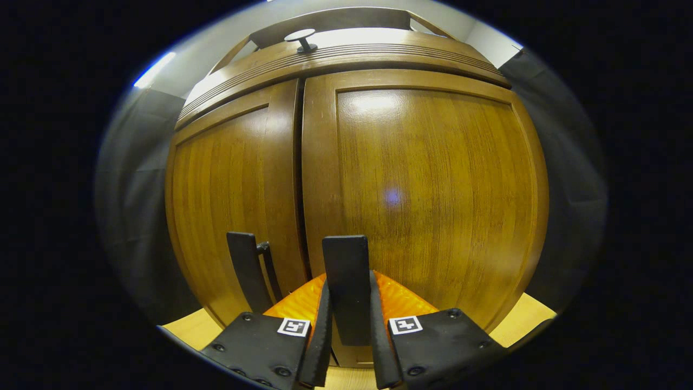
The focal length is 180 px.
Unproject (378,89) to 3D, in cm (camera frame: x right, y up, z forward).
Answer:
(2.8, 11.3, 12.6)

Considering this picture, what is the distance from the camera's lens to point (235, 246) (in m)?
0.13

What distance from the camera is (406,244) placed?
134mm

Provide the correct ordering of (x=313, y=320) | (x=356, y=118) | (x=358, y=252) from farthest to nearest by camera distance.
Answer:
1. (x=356, y=118)
2. (x=358, y=252)
3. (x=313, y=320)

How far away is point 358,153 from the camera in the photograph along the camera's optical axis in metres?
0.13

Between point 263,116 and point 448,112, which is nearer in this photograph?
point 448,112

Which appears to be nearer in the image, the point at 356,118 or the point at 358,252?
the point at 358,252

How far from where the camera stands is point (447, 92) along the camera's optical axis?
119 millimetres

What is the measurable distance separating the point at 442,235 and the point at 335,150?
121 millimetres

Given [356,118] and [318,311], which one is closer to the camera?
[318,311]

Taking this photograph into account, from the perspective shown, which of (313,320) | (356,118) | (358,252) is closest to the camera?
(313,320)

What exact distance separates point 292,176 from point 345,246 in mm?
78

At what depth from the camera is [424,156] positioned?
0.13 metres

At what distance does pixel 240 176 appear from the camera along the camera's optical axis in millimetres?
156

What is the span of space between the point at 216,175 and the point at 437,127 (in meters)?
0.24

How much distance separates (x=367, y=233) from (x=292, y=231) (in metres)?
0.06

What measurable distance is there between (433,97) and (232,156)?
218 millimetres

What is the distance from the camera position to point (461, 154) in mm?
124

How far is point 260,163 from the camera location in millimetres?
148

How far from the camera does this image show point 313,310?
0.08m

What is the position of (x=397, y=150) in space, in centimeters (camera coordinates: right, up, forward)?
(4.0, 4.4, 12.9)

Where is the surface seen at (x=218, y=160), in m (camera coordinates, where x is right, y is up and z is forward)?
(-0.156, 0.054, 0.162)
